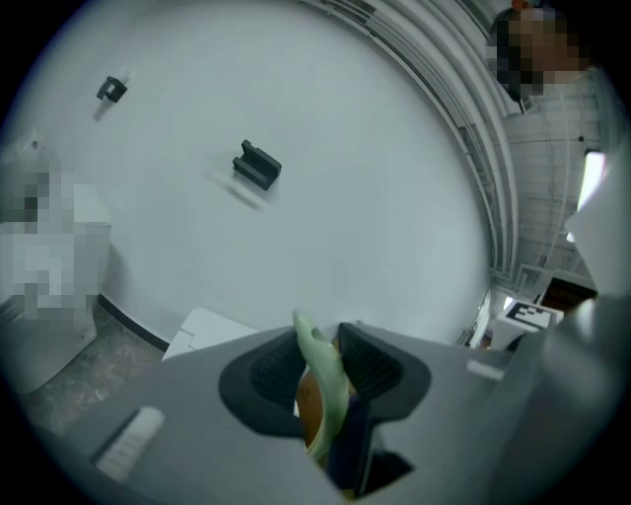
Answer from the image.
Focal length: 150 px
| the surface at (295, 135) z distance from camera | 55.5 cm |
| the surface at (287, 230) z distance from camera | 62.9 cm |
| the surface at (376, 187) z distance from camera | 72.8 cm |
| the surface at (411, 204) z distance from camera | 83.3 cm |
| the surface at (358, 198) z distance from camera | 70.6 cm |
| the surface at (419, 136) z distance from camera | 77.8 cm |
